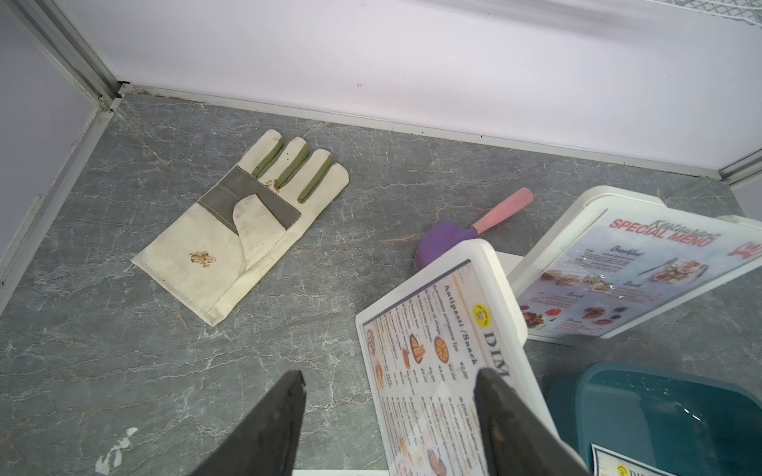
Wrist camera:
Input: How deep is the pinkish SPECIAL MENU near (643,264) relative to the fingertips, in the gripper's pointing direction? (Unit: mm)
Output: 132 mm forward.
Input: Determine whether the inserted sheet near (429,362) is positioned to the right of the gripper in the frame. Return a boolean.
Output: true
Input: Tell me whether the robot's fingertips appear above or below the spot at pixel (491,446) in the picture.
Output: The robot's fingertips appear above the spot at pixel (491,446) in the picture.
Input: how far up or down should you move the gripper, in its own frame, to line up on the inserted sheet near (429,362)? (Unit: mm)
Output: Go 92 mm down.
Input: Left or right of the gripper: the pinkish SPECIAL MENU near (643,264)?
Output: Right, no doubt.
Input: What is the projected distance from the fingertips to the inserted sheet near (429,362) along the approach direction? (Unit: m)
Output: Estimated 0.084 m.
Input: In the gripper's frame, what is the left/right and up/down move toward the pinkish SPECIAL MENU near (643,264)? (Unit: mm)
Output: Shift 223 mm right and 37 mm down.
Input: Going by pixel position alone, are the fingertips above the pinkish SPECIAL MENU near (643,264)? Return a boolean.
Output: False.
